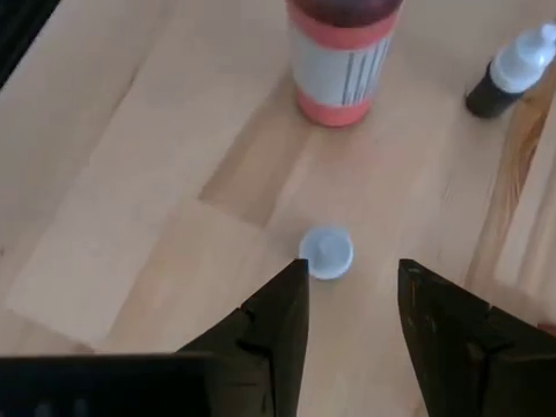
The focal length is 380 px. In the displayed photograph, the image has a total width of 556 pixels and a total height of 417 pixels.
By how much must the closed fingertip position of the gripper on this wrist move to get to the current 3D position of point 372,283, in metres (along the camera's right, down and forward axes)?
(0.016, 0.012, 0.042)

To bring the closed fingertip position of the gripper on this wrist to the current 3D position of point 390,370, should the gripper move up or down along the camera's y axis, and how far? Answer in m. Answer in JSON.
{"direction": "down", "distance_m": 0.045}

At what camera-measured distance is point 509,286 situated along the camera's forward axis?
0.468ft

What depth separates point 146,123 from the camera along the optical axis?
0.169 meters

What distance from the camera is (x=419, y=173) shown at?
0.155 metres

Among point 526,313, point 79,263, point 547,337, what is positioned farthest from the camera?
point 79,263

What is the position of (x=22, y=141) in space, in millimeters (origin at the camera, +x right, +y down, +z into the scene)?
(-108, -28, 172)

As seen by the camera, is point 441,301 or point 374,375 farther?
point 374,375

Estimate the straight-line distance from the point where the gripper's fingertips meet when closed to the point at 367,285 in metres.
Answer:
0.046

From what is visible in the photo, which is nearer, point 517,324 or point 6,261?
point 517,324

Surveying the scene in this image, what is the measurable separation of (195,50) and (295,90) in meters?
0.050

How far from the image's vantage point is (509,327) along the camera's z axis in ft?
0.200

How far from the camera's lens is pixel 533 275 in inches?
5.61

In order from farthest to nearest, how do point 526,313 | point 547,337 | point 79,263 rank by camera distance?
point 79,263, point 526,313, point 547,337

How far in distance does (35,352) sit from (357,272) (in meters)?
0.130

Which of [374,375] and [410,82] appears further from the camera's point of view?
[410,82]

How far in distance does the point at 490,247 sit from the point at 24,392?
0.511 ft

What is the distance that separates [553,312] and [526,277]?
1.7cm

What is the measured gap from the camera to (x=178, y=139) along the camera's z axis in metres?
0.166

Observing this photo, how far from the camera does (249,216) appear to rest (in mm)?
158

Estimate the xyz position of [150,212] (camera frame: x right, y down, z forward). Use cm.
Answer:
(-5.2, 0.2, 16.2)

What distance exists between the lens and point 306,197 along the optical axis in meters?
0.157

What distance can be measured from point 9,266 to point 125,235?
47 mm

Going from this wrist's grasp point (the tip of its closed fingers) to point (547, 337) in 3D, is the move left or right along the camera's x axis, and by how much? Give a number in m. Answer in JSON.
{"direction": "right", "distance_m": 0.022}

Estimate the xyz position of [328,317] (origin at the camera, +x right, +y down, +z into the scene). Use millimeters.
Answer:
(20, 44, 148)

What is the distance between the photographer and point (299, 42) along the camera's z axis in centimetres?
11.3

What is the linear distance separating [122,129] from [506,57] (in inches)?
6.17
